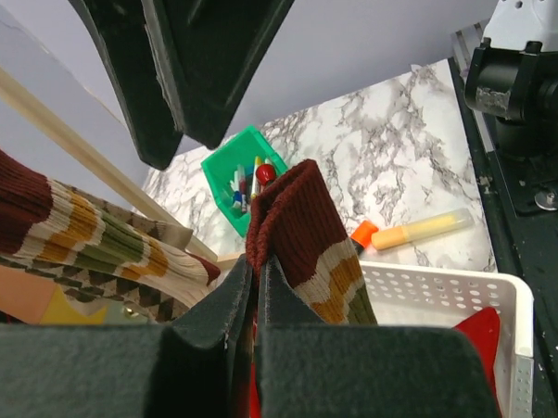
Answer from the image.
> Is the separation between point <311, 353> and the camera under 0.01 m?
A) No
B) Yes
A) No
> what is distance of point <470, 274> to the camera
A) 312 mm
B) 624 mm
A) 312 mm
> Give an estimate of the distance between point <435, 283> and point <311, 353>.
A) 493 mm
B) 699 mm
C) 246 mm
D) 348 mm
D) 348 mm
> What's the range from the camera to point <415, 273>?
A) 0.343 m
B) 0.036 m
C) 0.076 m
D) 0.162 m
A) 0.343 m
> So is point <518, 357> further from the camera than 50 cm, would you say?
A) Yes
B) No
B) No
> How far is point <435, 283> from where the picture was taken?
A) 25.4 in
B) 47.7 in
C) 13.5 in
C) 13.5 in
